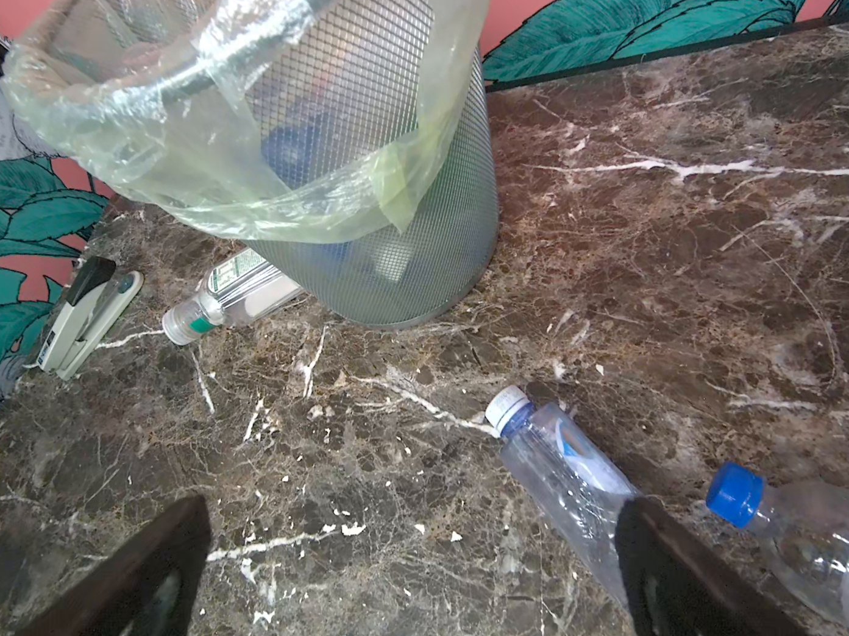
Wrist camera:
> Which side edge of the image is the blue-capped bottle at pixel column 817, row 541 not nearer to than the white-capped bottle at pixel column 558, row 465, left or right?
left
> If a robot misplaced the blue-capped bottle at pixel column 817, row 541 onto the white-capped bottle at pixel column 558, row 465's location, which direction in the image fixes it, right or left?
right
